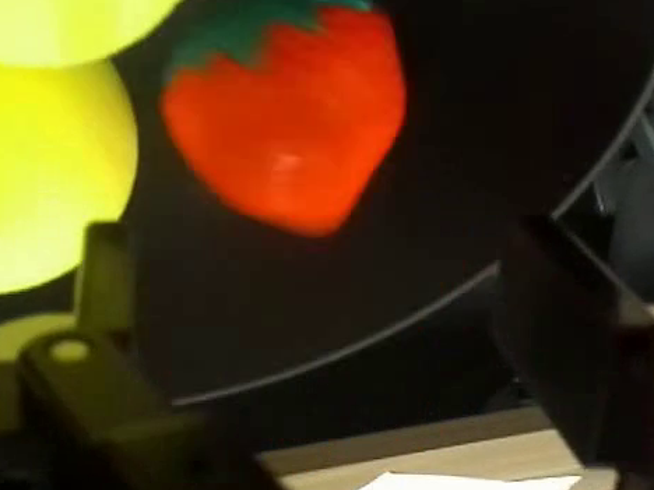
Query: Depth comparison between the point at (130, 422) and the point at (14, 236): which is farther? Reply in plain English.
Result: Looks like the point at (14, 236).
Query: The point at (471, 123) is it farther from camera than the point at (559, 318)? (yes/no)
Result: Yes
Query: Measure how far the point at (559, 318) and the point at (626, 38) are from each other. Reply in plain English.
Result: They're about 6.1 centimetres apart.
Query: What's the depth to the point at (576, 78)? Reply in plain English.
Result: Depth: 19.5 centimetres.
Query: how far away is the point at (14, 236) from the point at (576, 78)
Reply in plain English.
Result: Straight line: 10.6 centimetres.
Query: Give me the direct distance from the point at (471, 123) to the point at (496, 112). Reply in plain English.
Result: Somewhere around 0.6 centimetres.
Query: Please tell me the depth of the point at (626, 38) as seen from the camera. Reply in plain English.
Result: The camera is 18.3 centimetres from the point at (626, 38).
Query: How far does the point at (496, 112) lie from the point of view of this shot? Reply in plain English.
Result: About 21.0 centimetres.
